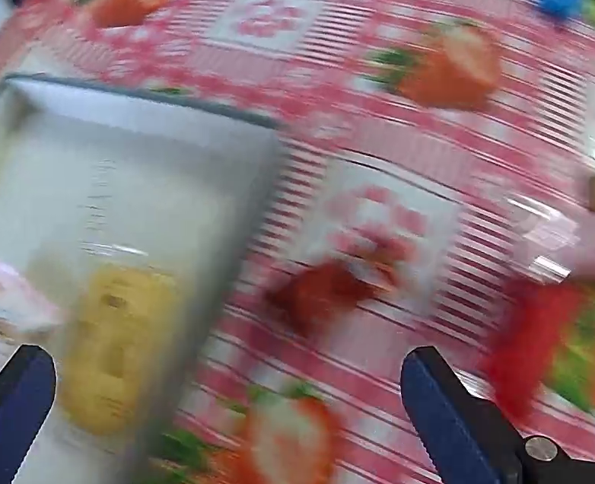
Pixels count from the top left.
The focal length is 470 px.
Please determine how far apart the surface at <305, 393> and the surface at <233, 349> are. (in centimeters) approximately 3.8cm
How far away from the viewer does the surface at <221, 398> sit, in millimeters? approximately 195mm
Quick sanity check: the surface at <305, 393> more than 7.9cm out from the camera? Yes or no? yes
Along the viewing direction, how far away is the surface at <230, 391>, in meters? approximately 0.196m
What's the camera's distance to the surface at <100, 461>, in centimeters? approximately 18.3cm
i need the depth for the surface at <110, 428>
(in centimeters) approximately 17.9cm
